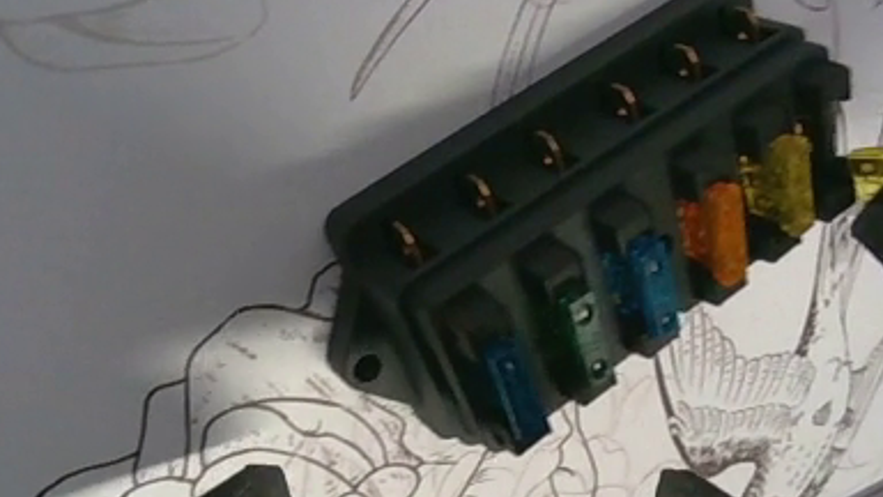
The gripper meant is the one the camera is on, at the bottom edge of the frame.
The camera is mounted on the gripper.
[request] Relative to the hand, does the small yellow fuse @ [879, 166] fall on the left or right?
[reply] right
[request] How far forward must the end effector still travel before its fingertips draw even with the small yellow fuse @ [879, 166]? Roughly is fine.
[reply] about 6 cm
